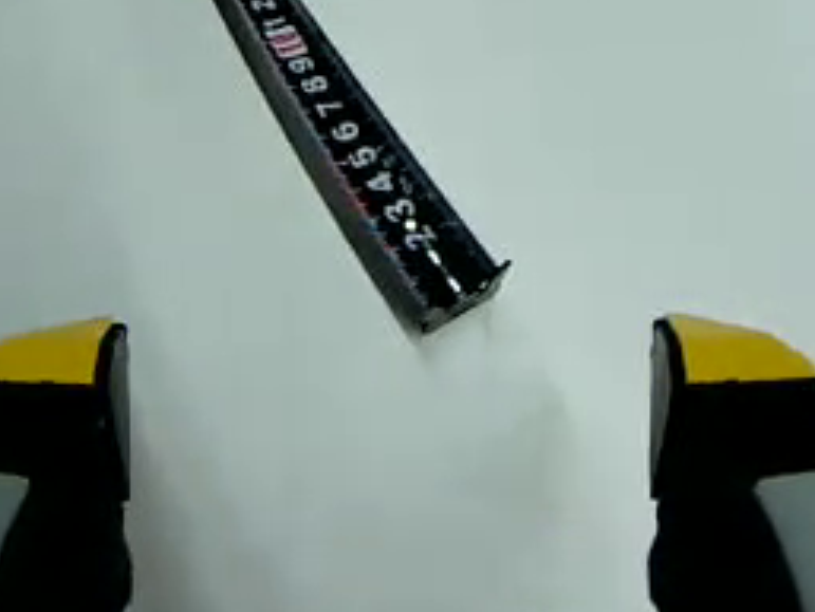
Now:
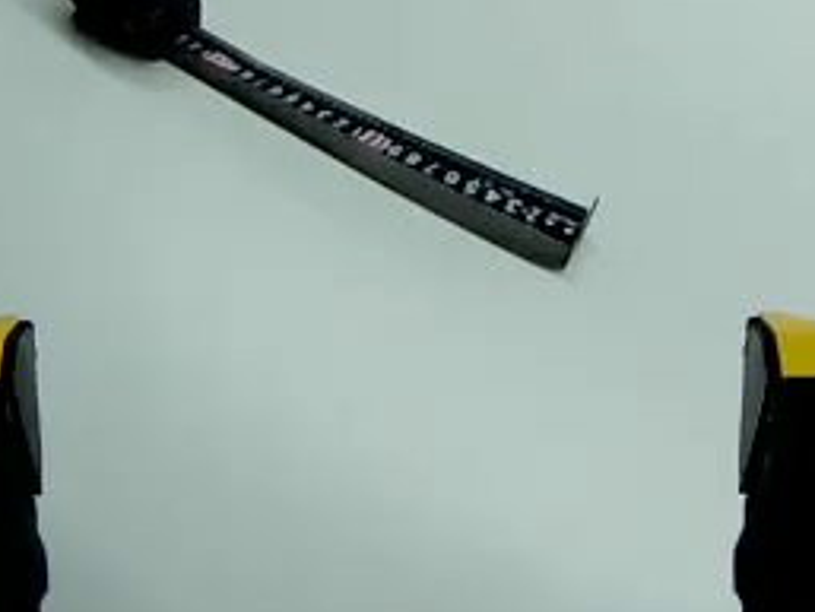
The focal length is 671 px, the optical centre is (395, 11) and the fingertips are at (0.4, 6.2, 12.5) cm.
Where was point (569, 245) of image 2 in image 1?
[446, 310]
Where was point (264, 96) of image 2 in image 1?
out of view
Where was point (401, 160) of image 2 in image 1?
[299, 83]
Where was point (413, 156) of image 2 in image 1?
[318, 82]
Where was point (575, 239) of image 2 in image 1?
[462, 303]
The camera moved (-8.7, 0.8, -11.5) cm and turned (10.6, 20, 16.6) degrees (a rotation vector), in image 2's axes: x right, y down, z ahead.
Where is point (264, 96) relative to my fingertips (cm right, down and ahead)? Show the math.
Match in image 1: out of view, so can't triangulate
Depth by eye ≈ 32.4 cm
Right of the camera = (x - centre x) × depth / focal length = (264 - 395) × 32.4 / 671 = -6.3 cm
Down from the camera = (y - centre y) × depth / focal length = (96 - 11) × 32.4 / 671 = 4.1 cm
From the fingertips = (right, down, depth) - fingertips = (-6.3, 4.1, 32.4) - (0.4, 6.2, 12.5) = (-6.7, -2.1, 19.9) cm
Would closing now pinch that exact spot? no
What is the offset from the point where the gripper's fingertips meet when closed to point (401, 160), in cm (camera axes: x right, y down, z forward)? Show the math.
Match in image 1: (299, 83)
Lens distortion: small
Without the rotation = (299, 83) rotated by (-10.6, -20, -16.6) degrees = (79, 295)
Disparity in x = 79 - 401 = -322 px
Pixels from centre = 79 - 395 = -316 px
Depth = (focal length × move right - pixels from centre × move ahead) / disparity = (671 × (-8.7) - (-316) × (-11.5)) / (-322) = (-5837.7 - 3634) / (-322) = -9471.7 / (-322) = 29.4 cm
Right of the camera = (x - centre x) × depth / focal length = (401 - 395) × 29.4 / 671 = 0.3 cm
Down from the camera = (y - centre y) × depth / focal length = (160 - 11) × 29.4 / 671 = 6.5 cm
From the fingertips = (right, down, depth) - fingertips = (0.3, 6.5, 29.4) - (0.4, 6.2, 12.5) = (-0.1, 0.3, 16.9) cm
Would closing now pinch that exact spot? no
